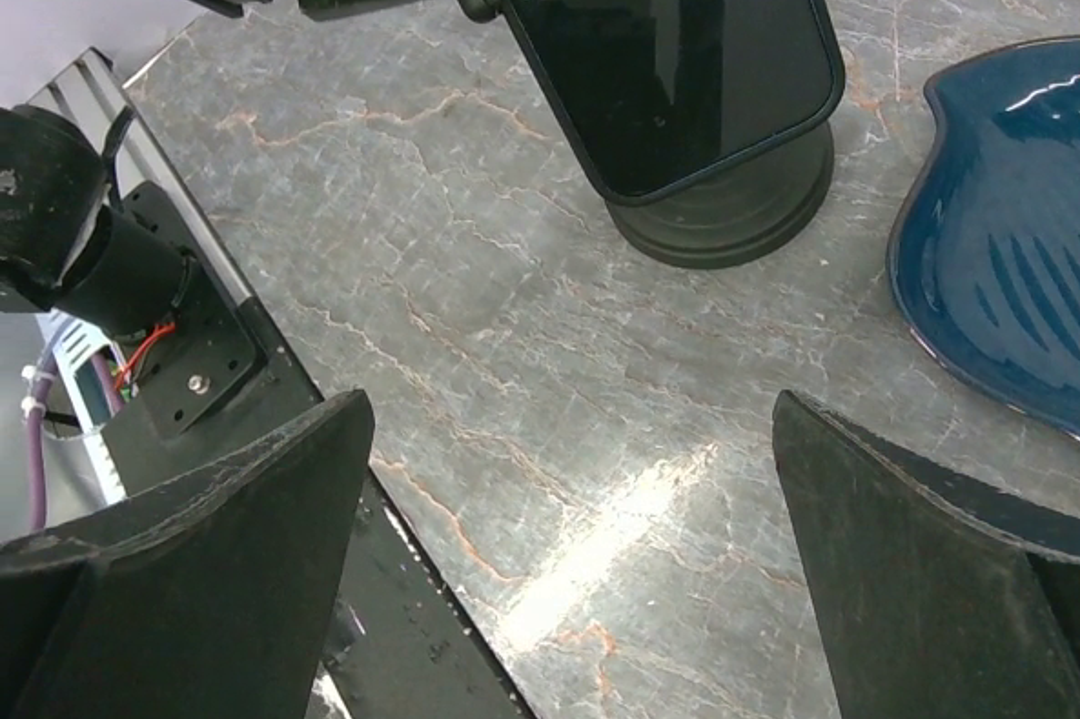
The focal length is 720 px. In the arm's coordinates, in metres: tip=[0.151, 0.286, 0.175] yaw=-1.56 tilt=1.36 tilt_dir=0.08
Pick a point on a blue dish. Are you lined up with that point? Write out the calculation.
Blue dish: pixel (1026, 257)
Going straight down, the gripper lands at: (704, 537)
Offset right in the image: about 0.138 m
Offset up in the image: about 0.095 m
Image right, in the arm's axes = (cos(yaw), sin(yaw)) = (cos(-1.56), sin(-1.56)) = (0.011, -1.000)
Image up, in the arm's axes = (-sin(yaw), cos(yaw)) = (1.000, 0.011)
Move = offset right * image right + offset up * image up = 0.138 * (0.011, -1.000) + 0.095 * (1.000, 0.011) = (0.097, -0.137) m
Goal = tip + move = (0.151, 0.286) + (0.097, -0.137) = (0.248, 0.149) m
Length of the move = sqrt(0.097^2 + (-0.137)^2) = 0.168 m
Lined up (within 0.02 m)? 0.168 >= 0.02, so no
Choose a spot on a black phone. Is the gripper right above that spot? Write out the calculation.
Black phone: pixel (669, 20)
Going straight down, the gripper lands at: (704, 537)
Offset right in the image: about 0.029 m (measured parallel to the ground, though from here the point appears left of the landing spot)
Offset up in the image: about 0.098 m
Image right, in the arm's axes = (cos(yaw), sin(yaw)) = (cos(-1.56), sin(-1.56)) = (0.011, -1.000)
Image up, in the arm's axes = (-sin(yaw), cos(yaw)) = (1.000, 0.011)
Move = offset right * image right + offset up * image up = 0.029 * (0.011, -1.000) + 0.098 * (1.000, 0.011) = (0.098, -0.028) m
Goal = tip + move = (0.151, 0.286) + (0.098, -0.028) = (0.249, 0.258) m
Length of the move = sqrt(0.098^2 + (-0.028)^2) = 0.102 m
Lined up (within 0.02 m)? 0.102 >= 0.02, so no
